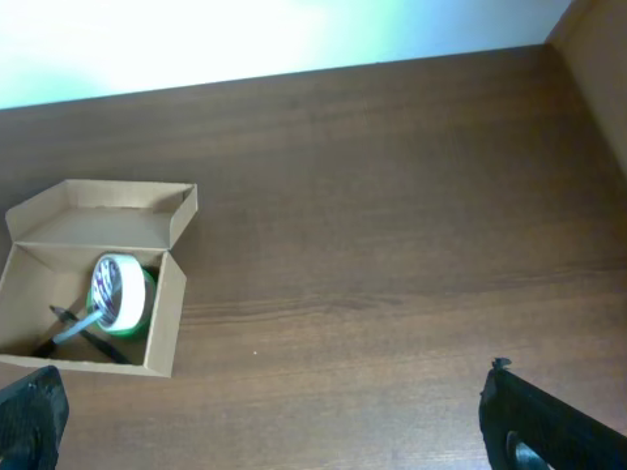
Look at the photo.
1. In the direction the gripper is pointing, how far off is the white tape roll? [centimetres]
Approximately 35.0 centimeters
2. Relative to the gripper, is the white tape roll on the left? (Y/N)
Y
